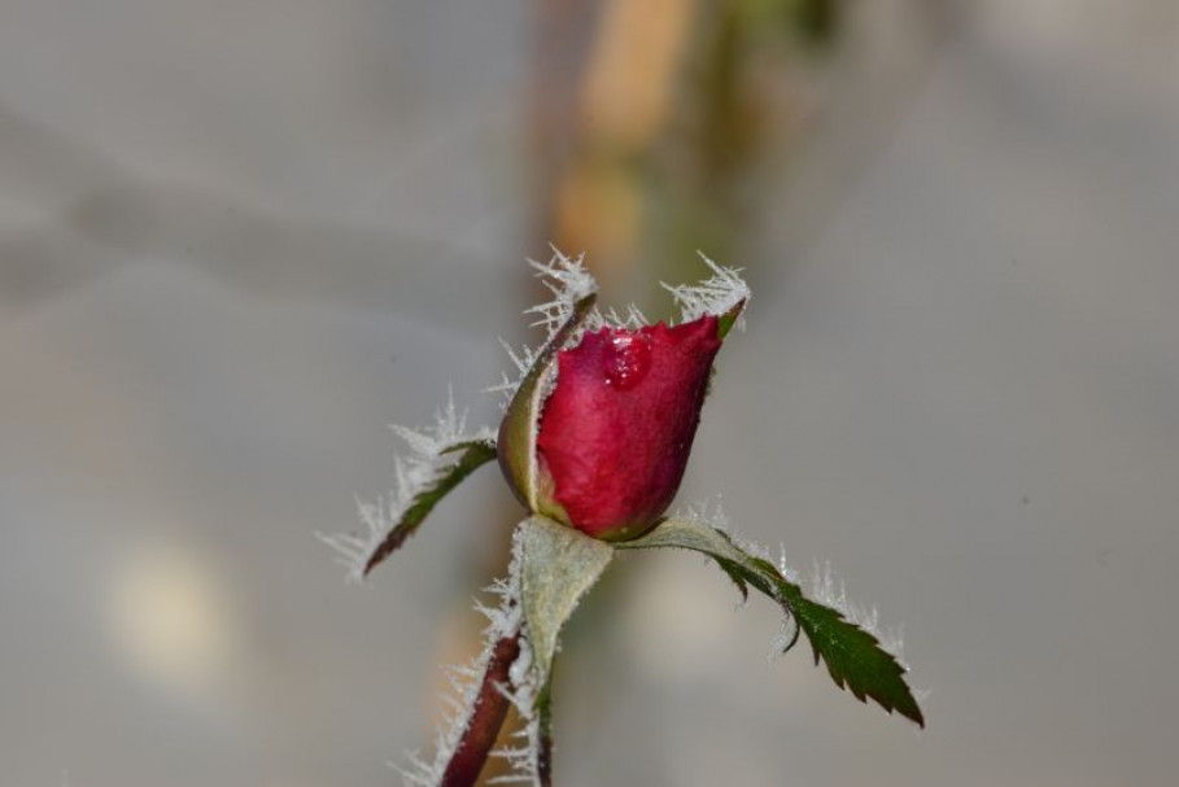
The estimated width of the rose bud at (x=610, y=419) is 1.6 cm.
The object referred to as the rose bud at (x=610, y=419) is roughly 2.7 cm long.
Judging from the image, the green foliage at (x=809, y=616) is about 2.9 cm long.
